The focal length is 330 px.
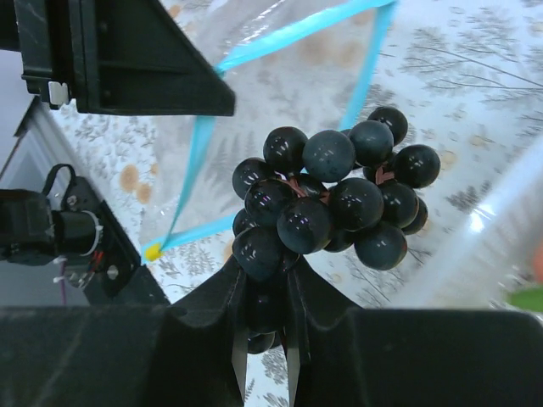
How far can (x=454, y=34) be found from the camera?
286mm

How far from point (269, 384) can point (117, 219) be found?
1.002 feet

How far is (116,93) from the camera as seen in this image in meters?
0.167

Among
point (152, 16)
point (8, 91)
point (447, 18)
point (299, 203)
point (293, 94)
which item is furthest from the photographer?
point (8, 91)

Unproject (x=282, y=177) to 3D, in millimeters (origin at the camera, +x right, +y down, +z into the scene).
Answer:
(4, -11, 128)

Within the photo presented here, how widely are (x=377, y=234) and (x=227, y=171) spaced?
290mm

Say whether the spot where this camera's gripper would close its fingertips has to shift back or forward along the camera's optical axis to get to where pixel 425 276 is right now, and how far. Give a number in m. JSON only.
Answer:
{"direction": "forward", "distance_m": 0.037}

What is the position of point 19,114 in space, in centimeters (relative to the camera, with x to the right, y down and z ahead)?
(-46.7, -17.1, 61.1)

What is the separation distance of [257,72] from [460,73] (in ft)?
0.681

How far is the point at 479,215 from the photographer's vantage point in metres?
0.175

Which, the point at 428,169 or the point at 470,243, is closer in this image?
the point at 428,169

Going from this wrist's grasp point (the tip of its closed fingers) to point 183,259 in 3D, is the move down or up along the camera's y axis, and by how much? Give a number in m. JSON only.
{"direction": "down", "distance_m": 0.045}

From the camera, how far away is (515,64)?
0.862ft

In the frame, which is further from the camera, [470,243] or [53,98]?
[470,243]

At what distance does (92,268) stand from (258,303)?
18.07 inches

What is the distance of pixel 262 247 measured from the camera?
0.110 meters

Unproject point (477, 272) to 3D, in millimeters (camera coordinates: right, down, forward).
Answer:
(144, 46, 231)

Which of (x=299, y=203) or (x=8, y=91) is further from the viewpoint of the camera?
(x=8, y=91)

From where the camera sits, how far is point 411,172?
12.0 cm

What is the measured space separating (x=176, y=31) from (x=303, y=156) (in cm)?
10.6

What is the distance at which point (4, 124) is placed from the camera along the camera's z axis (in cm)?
60.5

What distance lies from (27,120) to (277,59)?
536mm

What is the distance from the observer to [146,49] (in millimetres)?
166

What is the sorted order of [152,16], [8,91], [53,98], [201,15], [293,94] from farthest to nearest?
[8,91] > [201,15] > [293,94] > [152,16] > [53,98]

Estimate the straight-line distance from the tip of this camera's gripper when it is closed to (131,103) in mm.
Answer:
105

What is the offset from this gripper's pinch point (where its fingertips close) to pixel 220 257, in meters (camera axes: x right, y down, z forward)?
(-0.058, 0.038, 0.234)

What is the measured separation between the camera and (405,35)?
30.6cm
